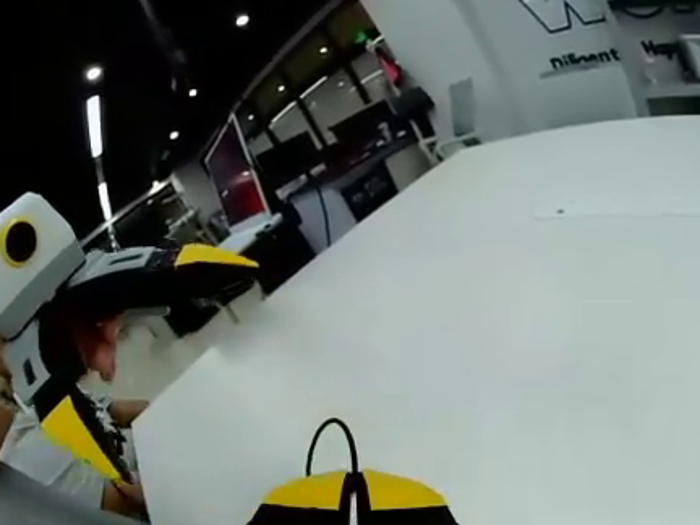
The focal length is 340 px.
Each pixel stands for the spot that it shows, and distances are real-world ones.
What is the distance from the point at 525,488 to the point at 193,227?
472.4cm

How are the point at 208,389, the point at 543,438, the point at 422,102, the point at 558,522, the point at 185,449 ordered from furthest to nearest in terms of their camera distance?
the point at 422,102, the point at 208,389, the point at 185,449, the point at 543,438, the point at 558,522

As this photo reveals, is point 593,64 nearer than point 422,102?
Yes

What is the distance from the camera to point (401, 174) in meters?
2.421

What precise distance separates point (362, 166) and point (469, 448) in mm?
2210

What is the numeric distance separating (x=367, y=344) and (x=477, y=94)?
2141 millimetres

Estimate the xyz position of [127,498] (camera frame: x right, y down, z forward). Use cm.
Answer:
(-41.3, 41.2, 41.2)

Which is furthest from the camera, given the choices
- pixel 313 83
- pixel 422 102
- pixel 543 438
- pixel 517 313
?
pixel 313 83

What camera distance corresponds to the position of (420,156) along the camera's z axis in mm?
2476

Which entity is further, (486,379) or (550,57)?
(550,57)

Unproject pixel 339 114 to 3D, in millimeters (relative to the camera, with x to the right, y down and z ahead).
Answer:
(-123, -1719, 3696)

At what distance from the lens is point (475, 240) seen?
444mm

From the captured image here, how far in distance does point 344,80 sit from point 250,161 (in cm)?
328.9

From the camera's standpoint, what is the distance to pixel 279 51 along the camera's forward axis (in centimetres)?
334.3

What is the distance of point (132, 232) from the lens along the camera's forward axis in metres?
3.391

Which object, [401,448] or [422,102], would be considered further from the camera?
[422,102]

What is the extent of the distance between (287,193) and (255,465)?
243.5 centimetres

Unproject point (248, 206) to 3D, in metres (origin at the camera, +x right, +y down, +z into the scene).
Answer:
(-0.230, -0.131, 0.752)

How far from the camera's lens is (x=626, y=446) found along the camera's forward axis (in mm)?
124

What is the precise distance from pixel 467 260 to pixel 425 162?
7.431 feet

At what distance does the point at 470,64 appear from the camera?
6.172 feet

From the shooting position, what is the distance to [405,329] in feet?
1.124

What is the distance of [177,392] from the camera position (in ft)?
1.565
